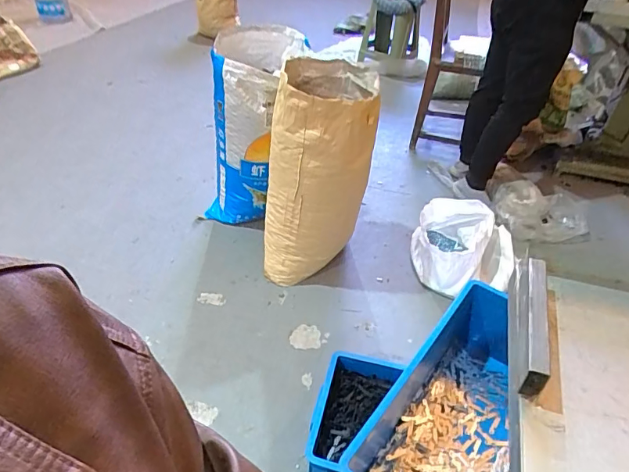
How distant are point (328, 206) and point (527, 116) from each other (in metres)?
1.334

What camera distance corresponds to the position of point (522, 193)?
7.009ft

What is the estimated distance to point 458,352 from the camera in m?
1.224

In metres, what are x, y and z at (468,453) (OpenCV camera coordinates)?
(0.336, 0.477, 1.018)

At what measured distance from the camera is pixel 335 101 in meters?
1.284

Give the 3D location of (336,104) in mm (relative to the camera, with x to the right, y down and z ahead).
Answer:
(59, -364, 1287)

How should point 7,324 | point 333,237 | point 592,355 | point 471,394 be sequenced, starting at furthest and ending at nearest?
point 333,237 > point 471,394 > point 592,355 > point 7,324

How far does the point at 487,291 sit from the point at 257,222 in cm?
103.6

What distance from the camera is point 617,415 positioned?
1.452 ft

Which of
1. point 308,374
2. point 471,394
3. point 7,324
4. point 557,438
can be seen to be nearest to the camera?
point 7,324

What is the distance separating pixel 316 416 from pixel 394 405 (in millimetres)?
180

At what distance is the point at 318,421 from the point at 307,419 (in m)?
0.248

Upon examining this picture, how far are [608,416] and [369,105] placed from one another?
1028 mm

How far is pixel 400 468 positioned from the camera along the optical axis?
979mm

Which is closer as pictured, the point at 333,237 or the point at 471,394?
the point at 471,394

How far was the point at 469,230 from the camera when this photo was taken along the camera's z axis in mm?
1852

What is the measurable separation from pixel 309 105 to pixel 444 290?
0.861 metres

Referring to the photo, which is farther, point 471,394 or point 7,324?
point 471,394

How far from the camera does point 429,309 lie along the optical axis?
1.638 m

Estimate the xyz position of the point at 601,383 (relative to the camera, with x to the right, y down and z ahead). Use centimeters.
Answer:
(28.9, 14.9, 47.0)

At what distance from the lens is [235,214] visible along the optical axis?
1.920 meters

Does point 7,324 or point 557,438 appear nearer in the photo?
point 7,324

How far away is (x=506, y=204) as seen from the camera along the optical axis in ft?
6.723
